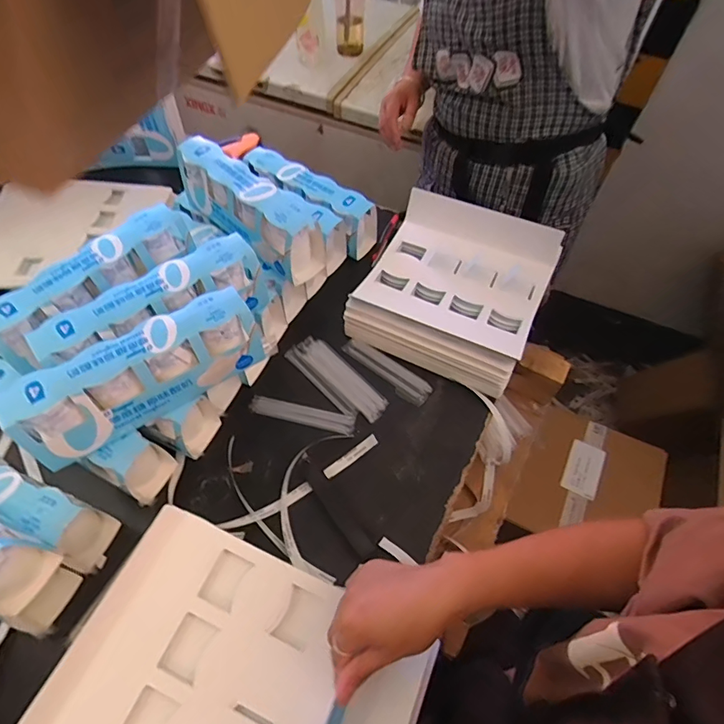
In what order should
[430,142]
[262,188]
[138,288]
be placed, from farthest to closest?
[430,142]
[262,188]
[138,288]

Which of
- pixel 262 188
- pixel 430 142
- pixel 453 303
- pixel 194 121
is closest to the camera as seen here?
pixel 262 188

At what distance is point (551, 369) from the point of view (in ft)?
2.543

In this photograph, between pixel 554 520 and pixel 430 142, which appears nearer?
pixel 430 142

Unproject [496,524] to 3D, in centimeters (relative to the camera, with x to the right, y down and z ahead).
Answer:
(21.1, 25.5, 72.4)

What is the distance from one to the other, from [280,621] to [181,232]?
1.612 feet

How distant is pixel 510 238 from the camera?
77.5cm

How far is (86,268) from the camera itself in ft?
1.839

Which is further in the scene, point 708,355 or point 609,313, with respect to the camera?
point 609,313

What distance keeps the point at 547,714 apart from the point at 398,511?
28.5 cm

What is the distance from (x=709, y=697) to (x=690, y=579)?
7.0 cm

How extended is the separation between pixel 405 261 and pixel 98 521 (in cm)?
58.7

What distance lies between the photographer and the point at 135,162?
95.0cm

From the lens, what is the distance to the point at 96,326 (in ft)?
1.699

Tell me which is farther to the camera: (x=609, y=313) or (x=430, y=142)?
(x=609, y=313)

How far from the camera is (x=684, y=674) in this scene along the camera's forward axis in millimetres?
243

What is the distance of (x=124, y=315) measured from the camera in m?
0.529

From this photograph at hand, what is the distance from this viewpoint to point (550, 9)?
0.598 metres

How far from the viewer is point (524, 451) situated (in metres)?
0.770

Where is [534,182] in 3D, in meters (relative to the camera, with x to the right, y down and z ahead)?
(0.299, -0.312, 0.799)

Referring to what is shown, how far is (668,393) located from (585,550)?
3.959 feet

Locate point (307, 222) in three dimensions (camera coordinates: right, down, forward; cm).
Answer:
(-7.5, -19.2, 63.0)

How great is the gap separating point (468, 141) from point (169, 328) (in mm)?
596
